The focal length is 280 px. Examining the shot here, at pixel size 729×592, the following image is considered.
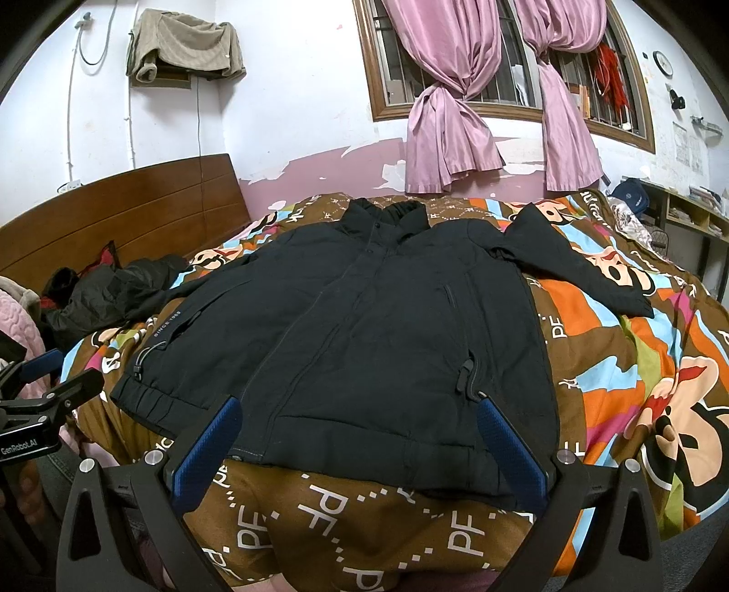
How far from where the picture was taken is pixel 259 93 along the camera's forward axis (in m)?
1.126

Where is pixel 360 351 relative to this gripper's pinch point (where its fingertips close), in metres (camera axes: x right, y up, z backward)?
(-0.001, 0.010, -0.079)

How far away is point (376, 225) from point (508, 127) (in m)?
1.100

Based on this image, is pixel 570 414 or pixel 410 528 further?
pixel 570 414

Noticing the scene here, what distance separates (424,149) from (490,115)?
40.4cm

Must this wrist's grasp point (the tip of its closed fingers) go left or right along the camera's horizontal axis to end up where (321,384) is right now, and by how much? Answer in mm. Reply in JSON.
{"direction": "left", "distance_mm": 27}

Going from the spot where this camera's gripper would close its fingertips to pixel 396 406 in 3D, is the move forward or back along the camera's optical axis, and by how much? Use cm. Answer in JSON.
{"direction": "forward", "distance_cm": 3.9}

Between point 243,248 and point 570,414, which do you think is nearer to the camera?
point 570,414

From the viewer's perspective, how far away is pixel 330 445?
0.157 m

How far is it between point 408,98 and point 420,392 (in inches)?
59.25

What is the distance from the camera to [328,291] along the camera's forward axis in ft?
1.066

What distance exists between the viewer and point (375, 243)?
54.5cm

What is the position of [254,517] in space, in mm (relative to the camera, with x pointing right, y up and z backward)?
(-62, -119, -125)

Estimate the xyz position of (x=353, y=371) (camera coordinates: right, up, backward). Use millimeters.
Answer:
(-5, -38, -191)

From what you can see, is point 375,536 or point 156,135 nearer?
point 375,536

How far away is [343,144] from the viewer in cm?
124.6

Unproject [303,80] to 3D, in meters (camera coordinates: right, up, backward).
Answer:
(-0.302, 1.250, -1.067)

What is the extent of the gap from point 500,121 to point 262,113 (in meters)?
1.262

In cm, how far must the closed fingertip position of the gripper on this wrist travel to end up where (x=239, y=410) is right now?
5.7

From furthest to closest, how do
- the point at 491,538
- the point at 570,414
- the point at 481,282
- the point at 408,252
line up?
the point at 408,252 > the point at 481,282 > the point at 570,414 > the point at 491,538

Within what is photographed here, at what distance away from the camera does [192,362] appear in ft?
0.699

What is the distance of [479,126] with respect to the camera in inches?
40.22

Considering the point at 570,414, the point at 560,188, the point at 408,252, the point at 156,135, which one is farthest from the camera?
the point at 560,188

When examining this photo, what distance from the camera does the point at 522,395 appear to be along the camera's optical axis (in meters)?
0.163

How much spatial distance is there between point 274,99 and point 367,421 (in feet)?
5.456

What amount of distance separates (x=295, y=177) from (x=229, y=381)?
57.80 inches

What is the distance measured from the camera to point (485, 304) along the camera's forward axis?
0.829 feet
